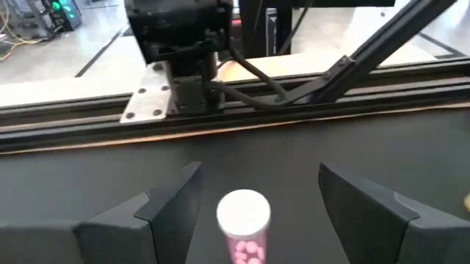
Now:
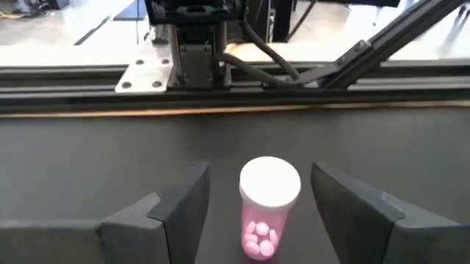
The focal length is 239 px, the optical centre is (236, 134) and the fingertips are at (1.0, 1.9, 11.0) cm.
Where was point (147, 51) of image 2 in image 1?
[149, 79]
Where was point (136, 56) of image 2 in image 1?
[138, 85]
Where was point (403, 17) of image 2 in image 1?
[390, 24]
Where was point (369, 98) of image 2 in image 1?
[360, 108]
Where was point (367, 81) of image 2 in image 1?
[357, 91]
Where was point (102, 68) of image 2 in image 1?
[108, 99]
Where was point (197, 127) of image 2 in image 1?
[197, 148]
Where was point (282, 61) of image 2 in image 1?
[269, 83]
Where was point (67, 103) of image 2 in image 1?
[77, 136]
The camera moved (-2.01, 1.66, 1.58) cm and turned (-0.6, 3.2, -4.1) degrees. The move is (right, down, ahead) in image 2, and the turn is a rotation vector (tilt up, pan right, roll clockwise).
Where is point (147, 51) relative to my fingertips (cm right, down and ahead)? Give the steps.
Same point in image 1: (149, 79)
Lens distortion: small
With the camera's turn undone = (149, 79) rotated by (0.6, -3.2, 4.1) degrees = (138, 68)
Disparity in y = 68 − 51 = 17 px
Pixels from centre = 68 − 134 = -66 px
Depth = (focal length × move down − pixels from centre × move ahead) ÷ disparity = (239 × 1.66 − (-66) × 1.58) ÷ 17 = (396.74 − (-104.28)) ÷ 17 = 501.02 ÷ 17 = 29.5 cm
Right of the camera = (x − centre x) × depth ÷ focal length = (147 − 236) × 29.5 ÷ 239 = -11.0 cm
Down from the camera = (y − centre y) × depth ÷ focal length = (51 − 134) × 29.5 ÷ 239 = -10.2 cm
Offset = (right, down, depth) − fingertips = (-11.0, -10.2, 29.5) − (1.0, 1.9, 11.0) = (-12.0, -12.1, 18.5) cm
Between the fingers? no
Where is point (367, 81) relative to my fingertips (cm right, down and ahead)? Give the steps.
Same point in image 1: (357, 91)
Lens distortion: small
With the camera's turn undone = (357, 91) rotated by (0.6, -3.2, 4.1) degrees = (344, 98)
Disparity in x = 344 − 367 = -23 px
Pixels from centre = 344 − 236 = 108 px
Depth = (focal length × move right − pixels from centre × move ahead) ÷ disparity = (239 × (-2.01) − 108 × 1.58) ÷ (-23) = (-480.39 − 170.64) ÷ (-23) = -651.03 ÷ (-23) = 28.3 cm
Right of the camera ≈ 15.7 cm
Down from the camera ≈ -6.3 cm
Offset = (right, down, depth) − fingertips = (15.7, -6.3, 28.3) − (1.0, 1.9, 11.0) = (14.7, -8.2, 17.3) cm
Between the fingers? no
